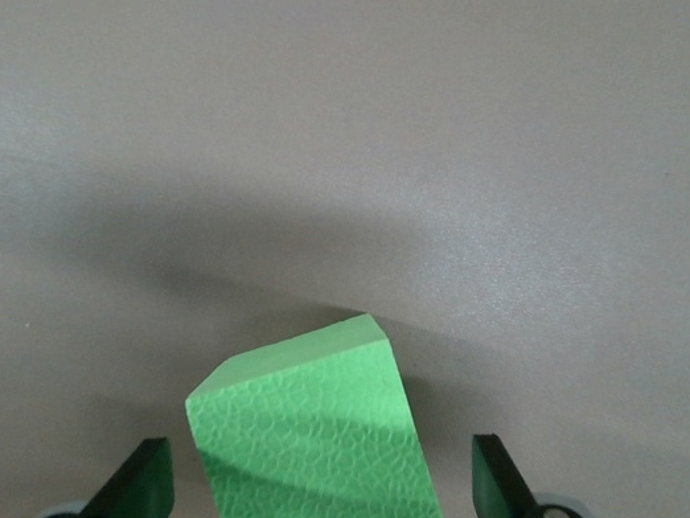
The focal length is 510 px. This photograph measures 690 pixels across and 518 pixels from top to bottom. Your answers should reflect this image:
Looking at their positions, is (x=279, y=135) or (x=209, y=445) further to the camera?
(x=279, y=135)

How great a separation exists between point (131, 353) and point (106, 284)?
2.9 cm

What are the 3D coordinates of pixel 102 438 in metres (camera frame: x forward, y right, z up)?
(0.203, -0.096, -0.071)

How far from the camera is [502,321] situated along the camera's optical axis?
0.198 meters

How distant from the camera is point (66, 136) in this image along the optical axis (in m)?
0.202

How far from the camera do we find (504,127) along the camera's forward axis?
0.197 m

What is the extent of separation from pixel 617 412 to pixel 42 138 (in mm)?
251

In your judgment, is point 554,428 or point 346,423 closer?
point 346,423

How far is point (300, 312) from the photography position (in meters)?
0.200

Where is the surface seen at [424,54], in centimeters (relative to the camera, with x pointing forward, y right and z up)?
(19.7, 3.1, 7.9)

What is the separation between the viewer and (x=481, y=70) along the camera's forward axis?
0.197 metres

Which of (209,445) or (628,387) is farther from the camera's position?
(628,387)

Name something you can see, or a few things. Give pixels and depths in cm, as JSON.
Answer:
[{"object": "green block", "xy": [315, 460], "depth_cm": 13.8}]

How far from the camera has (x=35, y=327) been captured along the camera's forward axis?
203 millimetres

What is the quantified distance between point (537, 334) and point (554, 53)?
0.110m

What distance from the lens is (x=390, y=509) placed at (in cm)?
13.7

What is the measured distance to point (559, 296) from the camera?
19.7 centimetres

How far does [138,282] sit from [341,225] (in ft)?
0.272
